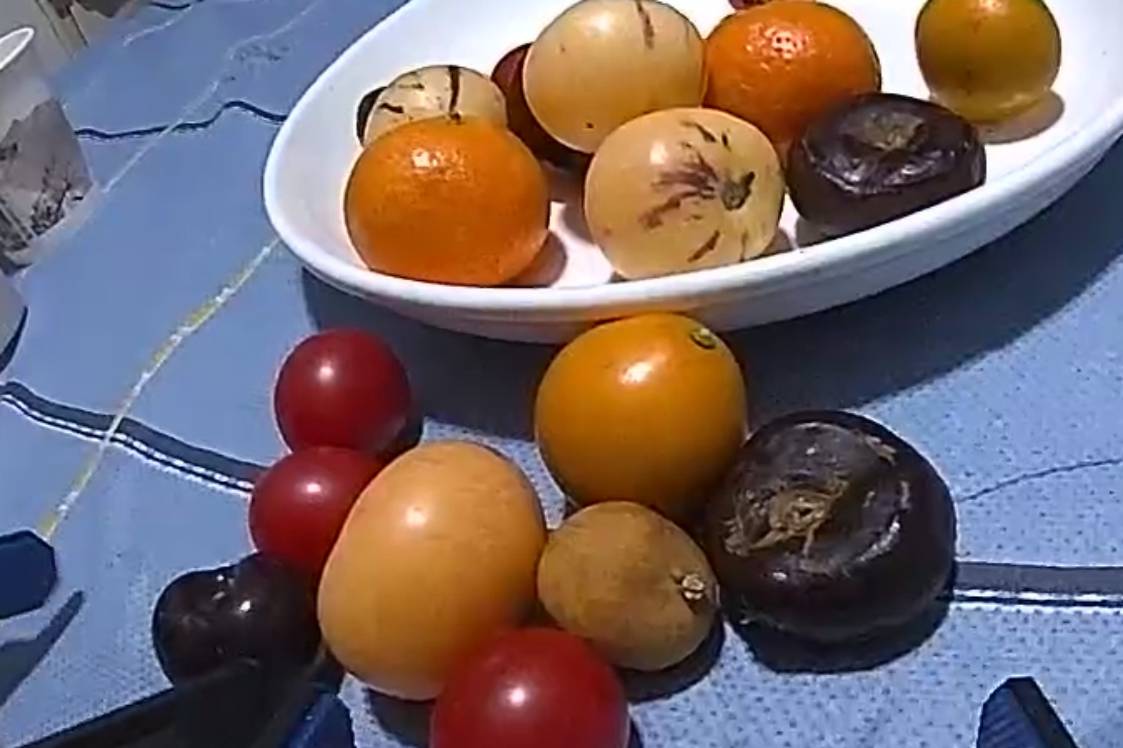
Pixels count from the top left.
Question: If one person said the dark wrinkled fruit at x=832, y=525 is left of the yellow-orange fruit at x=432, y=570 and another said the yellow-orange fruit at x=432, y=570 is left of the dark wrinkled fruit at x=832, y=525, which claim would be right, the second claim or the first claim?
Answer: the second claim

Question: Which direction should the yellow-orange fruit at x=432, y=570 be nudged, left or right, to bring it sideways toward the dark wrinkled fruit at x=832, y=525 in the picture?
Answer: right

